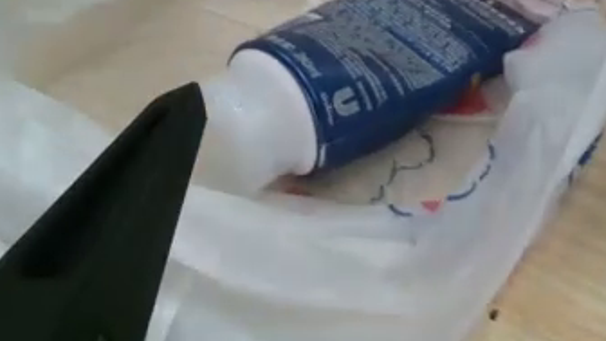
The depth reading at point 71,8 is 27.5 cm.
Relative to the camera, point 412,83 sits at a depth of 24.1 cm.
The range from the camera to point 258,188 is 22.6 cm.
